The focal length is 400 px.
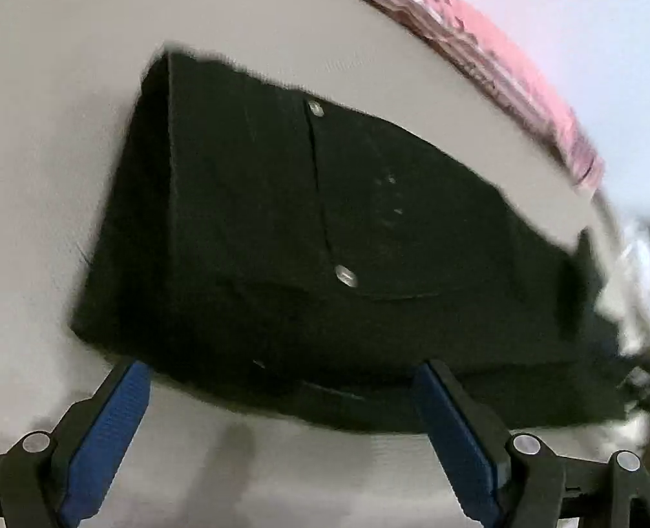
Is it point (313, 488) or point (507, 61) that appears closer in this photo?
point (313, 488)

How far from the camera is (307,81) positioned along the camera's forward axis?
0.309 metres

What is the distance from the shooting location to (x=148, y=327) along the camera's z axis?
15.5 centimetres

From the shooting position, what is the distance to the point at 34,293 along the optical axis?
14.0 centimetres

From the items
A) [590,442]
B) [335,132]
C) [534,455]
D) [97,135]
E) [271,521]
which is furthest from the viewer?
[590,442]

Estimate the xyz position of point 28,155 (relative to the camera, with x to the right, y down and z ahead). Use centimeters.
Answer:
(-15.1, -5.6, 15.8)

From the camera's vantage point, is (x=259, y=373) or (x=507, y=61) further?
(x=507, y=61)

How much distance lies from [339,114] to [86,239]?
16.6 centimetres

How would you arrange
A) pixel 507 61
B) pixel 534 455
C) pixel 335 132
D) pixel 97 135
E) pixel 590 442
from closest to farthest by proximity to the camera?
pixel 534 455, pixel 97 135, pixel 335 132, pixel 590 442, pixel 507 61

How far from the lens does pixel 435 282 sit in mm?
256

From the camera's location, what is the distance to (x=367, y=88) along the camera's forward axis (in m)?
0.355

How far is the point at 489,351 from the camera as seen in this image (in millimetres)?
282

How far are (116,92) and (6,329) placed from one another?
6.14 inches

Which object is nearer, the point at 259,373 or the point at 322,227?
the point at 259,373

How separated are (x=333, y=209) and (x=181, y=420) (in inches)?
5.19

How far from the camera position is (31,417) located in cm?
12.0

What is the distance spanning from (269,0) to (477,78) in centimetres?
36.6

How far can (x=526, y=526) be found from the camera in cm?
5.3

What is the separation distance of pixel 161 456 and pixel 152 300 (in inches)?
2.72

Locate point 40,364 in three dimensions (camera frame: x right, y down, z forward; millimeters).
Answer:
(-117, 43, 131)

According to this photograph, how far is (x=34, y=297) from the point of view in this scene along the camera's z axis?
140 millimetres

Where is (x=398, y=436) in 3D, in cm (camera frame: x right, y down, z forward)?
(4.5, 10.2, 21.9)

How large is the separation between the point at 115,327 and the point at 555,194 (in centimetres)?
67.8
